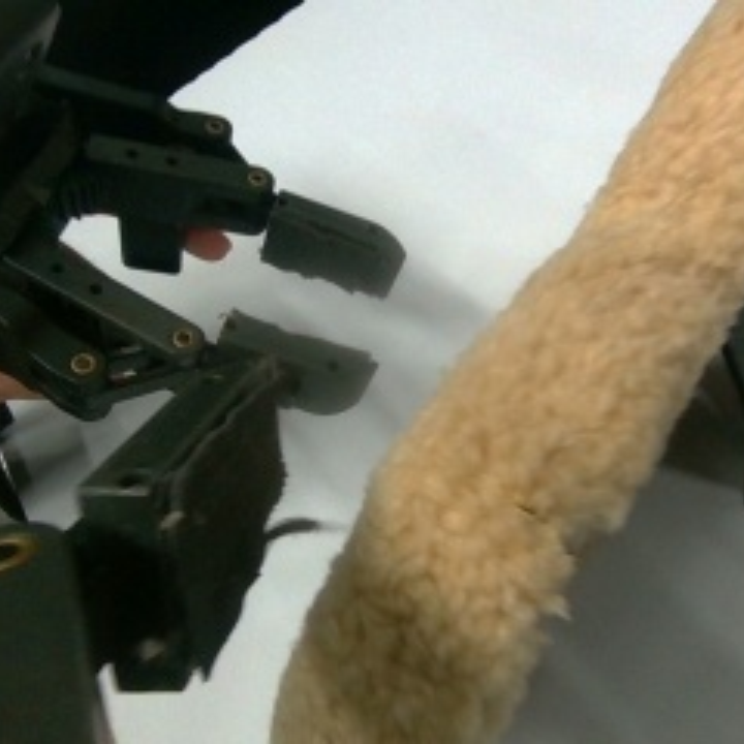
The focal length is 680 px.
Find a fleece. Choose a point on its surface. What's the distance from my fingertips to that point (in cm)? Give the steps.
Where the fingertips would meet: pixel (501, 410), depth ≈ 11.2 cm
Fleece: pixel (516, 469), depth ≈ 8.4 cm
Forward = object depth − fingertip depth = 8.4 − 11.2 = -2.8 cm
Right of the fingertips ≈ 0.0 cm
Down from the fingertips ≈ 0.6 cm
Distance = √(forward² + right² + down²) = √((-2.8)² + 0.0² + 0.6²) = 2.9 cm
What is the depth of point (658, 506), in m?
0.202
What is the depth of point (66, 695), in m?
0.047
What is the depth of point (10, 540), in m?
0.064
